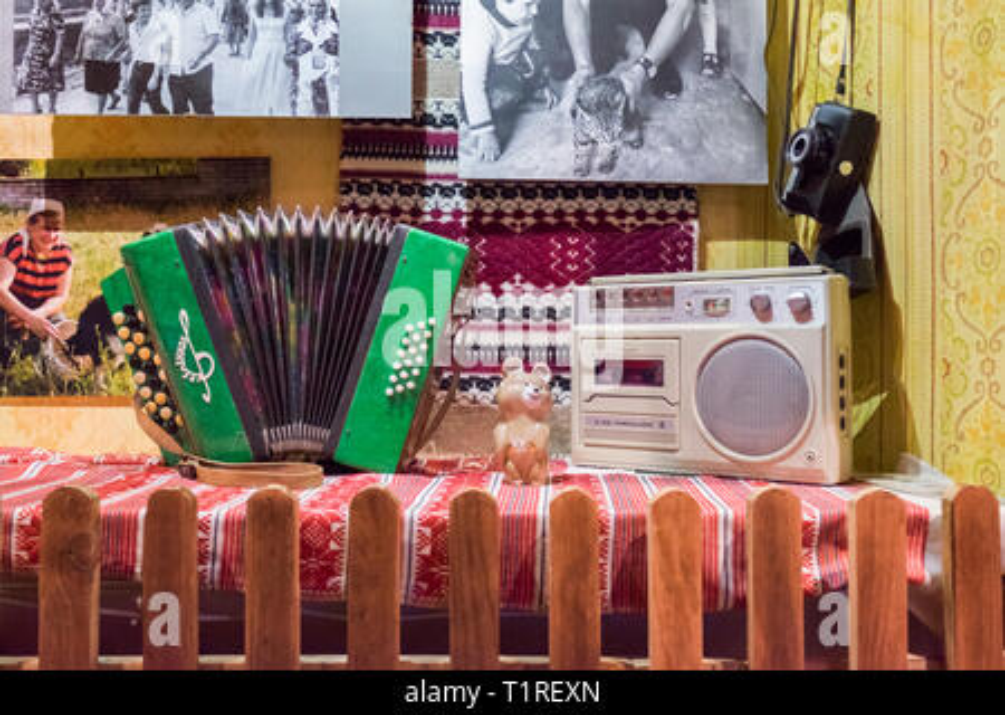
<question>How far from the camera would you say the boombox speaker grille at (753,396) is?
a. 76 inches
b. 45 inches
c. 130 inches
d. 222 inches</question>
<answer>b</answer>
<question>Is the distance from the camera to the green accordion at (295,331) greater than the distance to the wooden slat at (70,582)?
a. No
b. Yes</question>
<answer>b</answer>
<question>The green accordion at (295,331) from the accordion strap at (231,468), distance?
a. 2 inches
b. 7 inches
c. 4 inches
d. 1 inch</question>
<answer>b</answer>
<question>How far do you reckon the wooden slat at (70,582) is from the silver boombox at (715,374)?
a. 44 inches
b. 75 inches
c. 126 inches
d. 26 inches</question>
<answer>d</answer>
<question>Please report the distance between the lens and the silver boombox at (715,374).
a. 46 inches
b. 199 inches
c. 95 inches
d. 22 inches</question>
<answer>a</answer>
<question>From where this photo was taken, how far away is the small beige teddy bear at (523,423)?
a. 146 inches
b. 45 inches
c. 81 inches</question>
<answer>b</answer>
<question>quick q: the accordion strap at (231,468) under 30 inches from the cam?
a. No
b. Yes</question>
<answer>a</answer>
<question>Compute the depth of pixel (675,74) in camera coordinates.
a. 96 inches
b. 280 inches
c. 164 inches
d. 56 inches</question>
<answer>d</answer>
